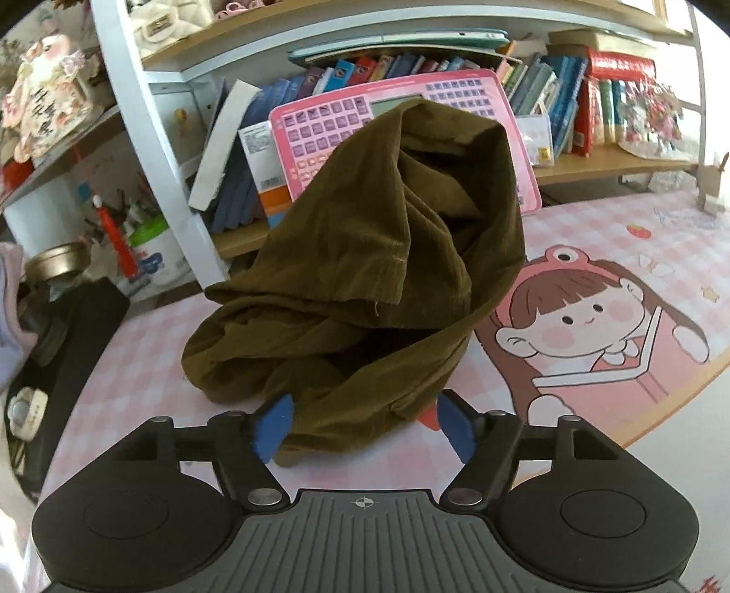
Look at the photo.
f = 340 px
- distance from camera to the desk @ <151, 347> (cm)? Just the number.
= 35.8
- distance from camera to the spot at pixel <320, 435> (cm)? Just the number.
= 17.3
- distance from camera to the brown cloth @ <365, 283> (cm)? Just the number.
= 16.3
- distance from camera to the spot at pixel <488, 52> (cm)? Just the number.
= 31.0
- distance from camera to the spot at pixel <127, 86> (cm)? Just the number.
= 25.2
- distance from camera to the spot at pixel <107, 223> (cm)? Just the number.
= 37.0
